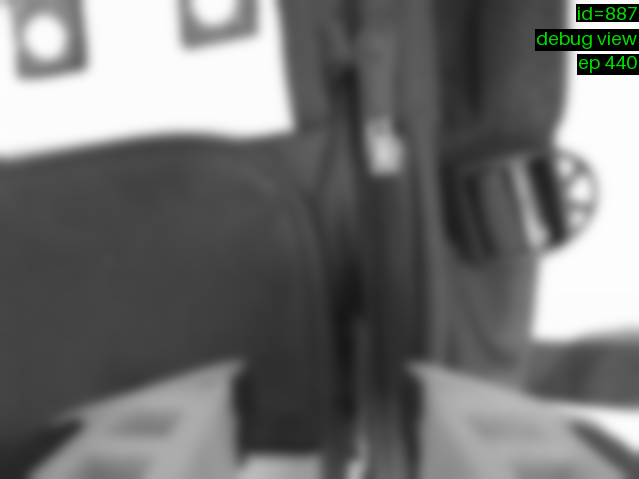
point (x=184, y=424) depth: 6 cm.
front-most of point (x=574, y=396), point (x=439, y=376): Point (x=439, y=376).
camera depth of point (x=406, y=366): 9 cm.
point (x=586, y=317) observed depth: 15 cm.
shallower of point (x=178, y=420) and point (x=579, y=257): Point (x=178, y=420).
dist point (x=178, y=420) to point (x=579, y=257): 15 cm.
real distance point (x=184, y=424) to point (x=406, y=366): 5 cm.
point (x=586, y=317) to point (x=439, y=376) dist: 10 cm.
